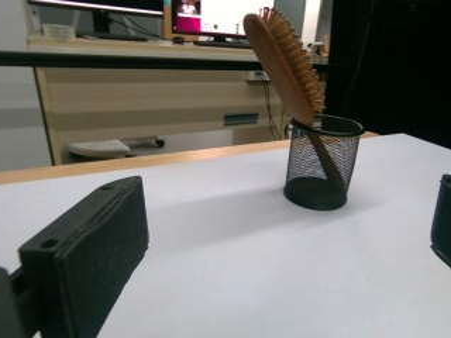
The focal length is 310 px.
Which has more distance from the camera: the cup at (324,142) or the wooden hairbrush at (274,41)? The cup
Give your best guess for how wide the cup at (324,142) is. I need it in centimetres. ~7.5 cm
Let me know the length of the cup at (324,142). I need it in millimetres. ~126 mm
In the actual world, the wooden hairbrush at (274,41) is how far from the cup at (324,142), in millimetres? ~121 mm
